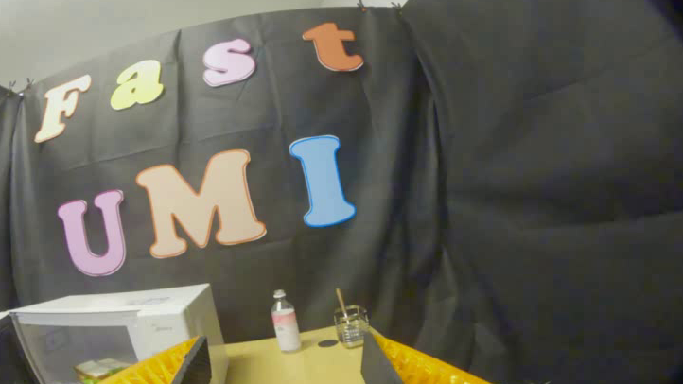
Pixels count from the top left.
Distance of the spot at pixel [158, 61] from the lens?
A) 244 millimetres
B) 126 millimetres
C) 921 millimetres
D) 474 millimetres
C
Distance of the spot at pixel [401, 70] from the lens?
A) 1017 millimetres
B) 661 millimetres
A
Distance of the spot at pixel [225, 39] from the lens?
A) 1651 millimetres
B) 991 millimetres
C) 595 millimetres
B
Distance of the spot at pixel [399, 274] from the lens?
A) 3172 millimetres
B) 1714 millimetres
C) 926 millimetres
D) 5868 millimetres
C
